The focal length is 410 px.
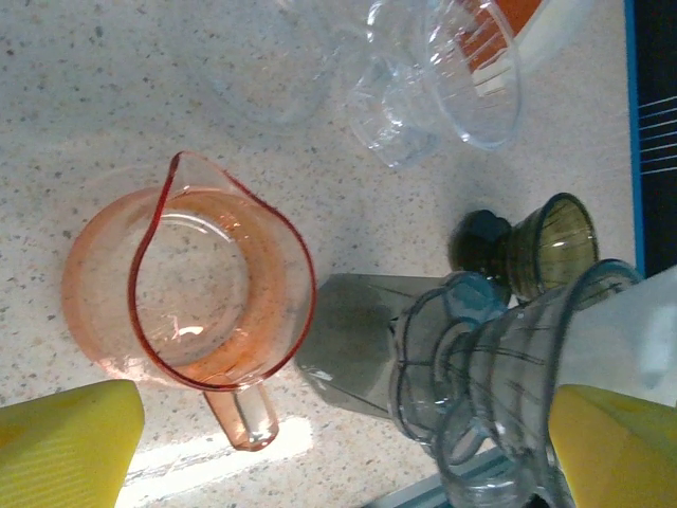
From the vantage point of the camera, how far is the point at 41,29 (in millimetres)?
195

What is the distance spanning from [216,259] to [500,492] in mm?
180

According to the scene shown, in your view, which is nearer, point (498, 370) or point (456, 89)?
point (498, 370)

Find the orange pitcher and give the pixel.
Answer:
(284, 264)

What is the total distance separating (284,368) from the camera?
264mm

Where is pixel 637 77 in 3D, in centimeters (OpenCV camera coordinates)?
(49.8, -29.2, 67.9)

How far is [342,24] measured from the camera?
0.997 ft

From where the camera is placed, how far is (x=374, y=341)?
21.3cm

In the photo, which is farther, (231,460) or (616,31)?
(616,31)

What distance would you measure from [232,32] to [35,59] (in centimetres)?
10.8

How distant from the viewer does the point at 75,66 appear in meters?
0.203

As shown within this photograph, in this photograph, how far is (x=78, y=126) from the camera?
20.2 cm

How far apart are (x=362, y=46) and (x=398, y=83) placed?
4.2cm

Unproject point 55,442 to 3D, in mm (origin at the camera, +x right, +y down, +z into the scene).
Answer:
(-47, 31, 67)

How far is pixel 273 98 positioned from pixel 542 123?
0.348m

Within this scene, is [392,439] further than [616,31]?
No

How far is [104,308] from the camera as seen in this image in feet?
0.674

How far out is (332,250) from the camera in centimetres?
29.0
